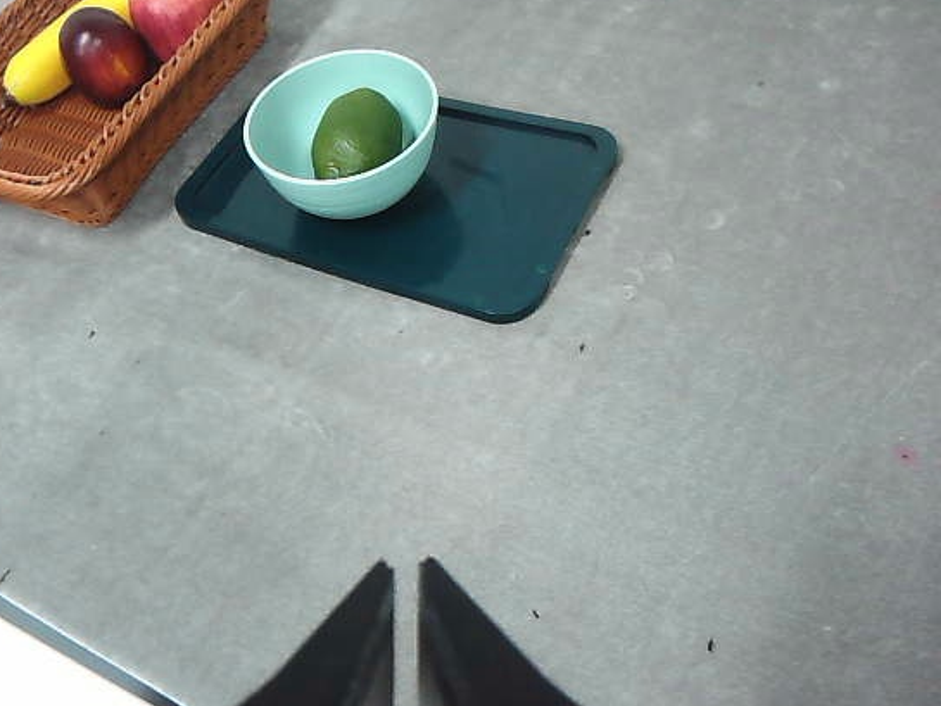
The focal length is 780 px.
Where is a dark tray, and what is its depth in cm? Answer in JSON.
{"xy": [518, 221], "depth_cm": 47.7}
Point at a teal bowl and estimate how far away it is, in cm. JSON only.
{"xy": [289, 157], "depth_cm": 48.8}
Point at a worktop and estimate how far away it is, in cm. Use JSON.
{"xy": [734, 437], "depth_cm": 38.4}
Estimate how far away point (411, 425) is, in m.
0.416
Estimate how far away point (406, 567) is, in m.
0.374
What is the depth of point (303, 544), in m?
0.389
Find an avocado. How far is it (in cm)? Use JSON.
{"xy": [356, 133], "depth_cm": 45.4}
